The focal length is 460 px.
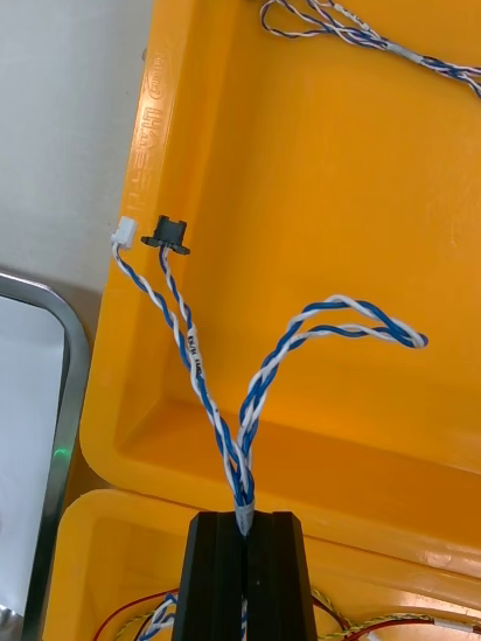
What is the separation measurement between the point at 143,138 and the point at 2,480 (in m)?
0.238

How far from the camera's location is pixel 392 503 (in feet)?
0.740

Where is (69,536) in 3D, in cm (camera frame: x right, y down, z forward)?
(-8.2, 10.4, 22.5)

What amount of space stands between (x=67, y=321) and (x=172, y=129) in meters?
0.115

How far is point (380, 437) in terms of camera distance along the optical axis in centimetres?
26.8

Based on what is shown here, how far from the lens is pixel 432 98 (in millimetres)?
225

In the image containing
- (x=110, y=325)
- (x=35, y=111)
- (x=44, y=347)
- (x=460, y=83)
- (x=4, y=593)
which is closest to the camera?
(x=110, y=325)

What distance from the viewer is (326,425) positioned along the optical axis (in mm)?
269

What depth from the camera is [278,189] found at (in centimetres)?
24.3

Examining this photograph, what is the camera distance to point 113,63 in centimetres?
24.0

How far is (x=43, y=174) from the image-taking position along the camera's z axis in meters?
0.256

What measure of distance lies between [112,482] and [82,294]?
10.9cm

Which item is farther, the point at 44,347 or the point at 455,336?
the point at 44,347

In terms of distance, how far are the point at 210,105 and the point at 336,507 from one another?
8.17 inches

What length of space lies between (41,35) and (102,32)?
0.110 feet

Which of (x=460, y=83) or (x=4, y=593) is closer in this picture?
(x=460, y=83)

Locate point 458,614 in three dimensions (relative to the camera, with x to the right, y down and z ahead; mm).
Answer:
(134, 180, 285)

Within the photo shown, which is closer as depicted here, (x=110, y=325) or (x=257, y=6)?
(x=110, y=325)

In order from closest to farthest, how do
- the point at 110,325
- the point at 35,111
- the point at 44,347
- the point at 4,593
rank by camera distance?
1. the point at 110,325
2. the point at 35,111
3. the point at 44,347
4. the point at 4,593

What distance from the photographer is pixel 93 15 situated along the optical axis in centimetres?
23.5

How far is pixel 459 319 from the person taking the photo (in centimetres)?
24.8

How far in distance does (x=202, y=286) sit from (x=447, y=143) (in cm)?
14.9

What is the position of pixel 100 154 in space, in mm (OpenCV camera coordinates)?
(-77, -92, 251)
